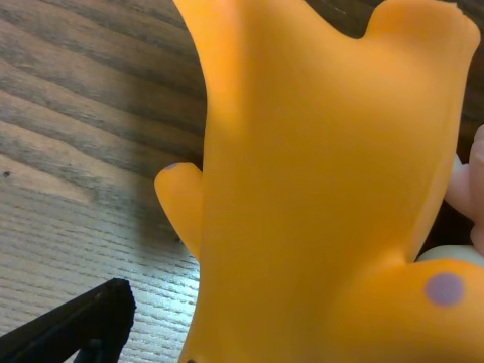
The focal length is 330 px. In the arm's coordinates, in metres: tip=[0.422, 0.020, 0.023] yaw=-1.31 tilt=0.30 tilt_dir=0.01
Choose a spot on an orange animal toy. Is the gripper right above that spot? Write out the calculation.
Orange animal toy: pixel (301, 217)
Spot straight below the gripper: (279, 298)
Error right in the picture ≈ 0.004 m
Error up in the picture ≈ 0.029 m
Picture right, in the arm's axes = (cos(yaw), sin(yaw)) = (cos(-1.31), sin(-1.31)) = (0.258, -0.966)
Picture up, in the arm's axes = (-sin(yaw), cos(yaw)) = (0.966, 0.258)
Move = error right · picture right + error up · picture up = 0.004 · (0.258, -0.966) + 0.029 · (0.966, 0.258) = (0.029, 0.004) m
Target = tip + move = (0.422, 0.020) + (0.029, 0.004) = (0.451, 0.024) m
Length of the move = √(0.029² + 0.004²) = 0.029 m
Lined up (within 0.02 m)? 0.029 ≥ 0.02, so no
